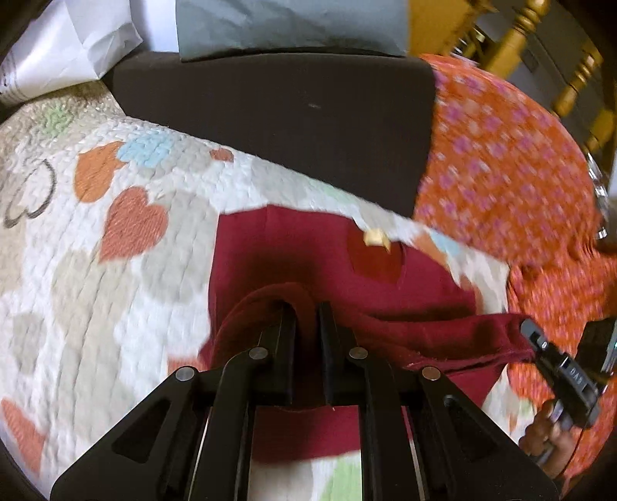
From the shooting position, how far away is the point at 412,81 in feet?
0.768

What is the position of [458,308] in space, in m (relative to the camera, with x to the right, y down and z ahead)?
(0.232, 0.085, 0.301)

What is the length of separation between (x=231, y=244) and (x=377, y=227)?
0.225 m

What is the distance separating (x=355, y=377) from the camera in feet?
0.223

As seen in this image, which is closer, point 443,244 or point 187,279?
point 187,279

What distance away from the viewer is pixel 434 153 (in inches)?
12.44

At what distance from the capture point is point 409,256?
329mm

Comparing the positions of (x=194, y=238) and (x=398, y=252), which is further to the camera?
(x=398, y=252)

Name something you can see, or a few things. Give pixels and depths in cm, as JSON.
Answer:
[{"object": "heart quilt", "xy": [115, 269], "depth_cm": 18.7}, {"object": "maroon shirt", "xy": [308, 265], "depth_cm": 26.1}]

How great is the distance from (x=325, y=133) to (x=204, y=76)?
0.695 feet

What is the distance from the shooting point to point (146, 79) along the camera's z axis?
0.253 metres

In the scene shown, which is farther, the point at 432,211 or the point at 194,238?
the point at 432,211

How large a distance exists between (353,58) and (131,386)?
45.6 centimetres

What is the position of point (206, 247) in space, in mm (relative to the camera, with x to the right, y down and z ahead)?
(-106, -6, 240)

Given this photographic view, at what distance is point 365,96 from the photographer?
0.270 m

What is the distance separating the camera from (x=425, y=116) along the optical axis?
271mm

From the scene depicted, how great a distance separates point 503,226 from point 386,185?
1.037ft

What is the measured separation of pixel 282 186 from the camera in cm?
32.4
